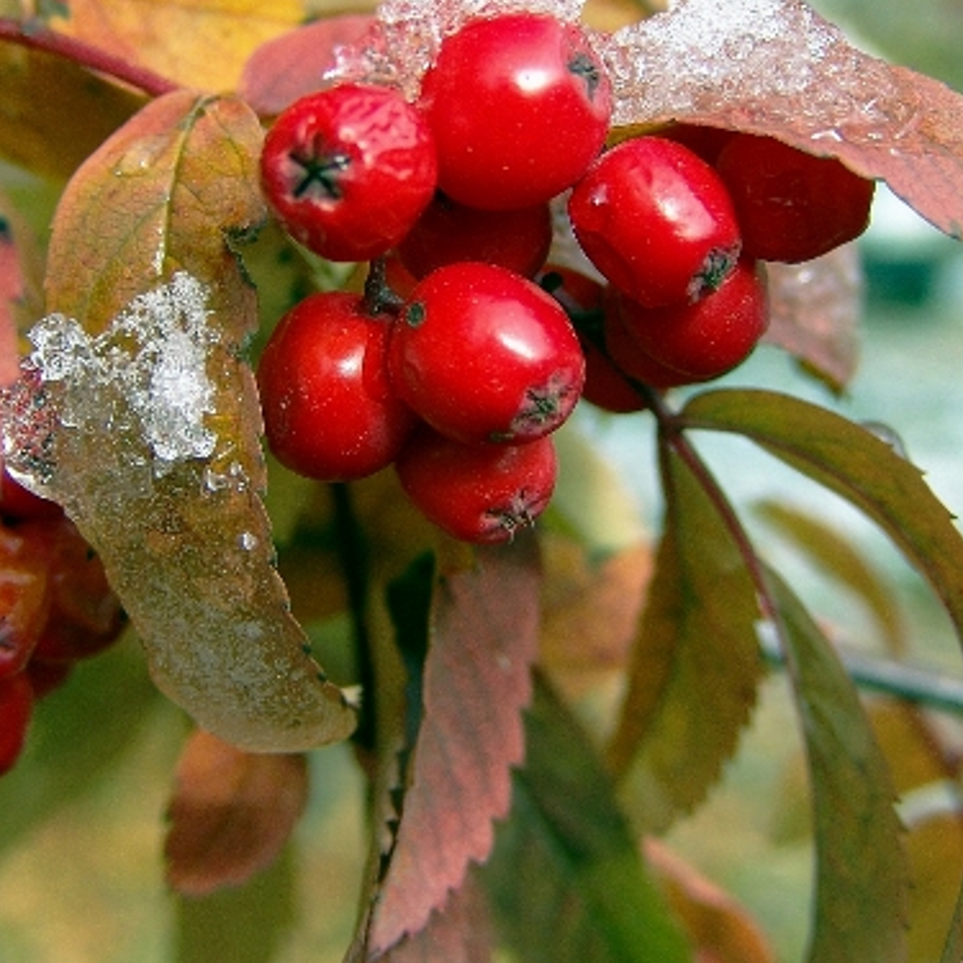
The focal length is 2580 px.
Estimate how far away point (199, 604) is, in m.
0.125
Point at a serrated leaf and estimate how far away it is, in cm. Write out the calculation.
Position in the image: (178, 407)
Edges: (127, 124), (229, 740)
Apparent span = sqrt((229 - 127)**2 + (740 - 124)**2) = 624 px
Real span ~ 3.1 cm
Distance = focal length * real span / apparent span = 2580 * 3.1 / 624 = 12.8 cm
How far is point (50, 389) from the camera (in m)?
0.128
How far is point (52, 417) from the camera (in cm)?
12.8
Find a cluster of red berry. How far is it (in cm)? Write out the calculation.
Position in the image: (486, 250)
Edges: (260, 368), (835, 163)
Apparent span = sqrt((835 - 260)**2 + (368 - 163)**2) = 610 px
Real span ~ 3.0 cm
Distance = focal length * real span / apparent span = 2580 * 3.0 / 610 = 12.7 cm
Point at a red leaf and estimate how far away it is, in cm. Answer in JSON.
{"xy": [874, 139], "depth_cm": 12.3}
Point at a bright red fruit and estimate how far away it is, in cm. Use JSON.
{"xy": [514, 109], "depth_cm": 12.3}
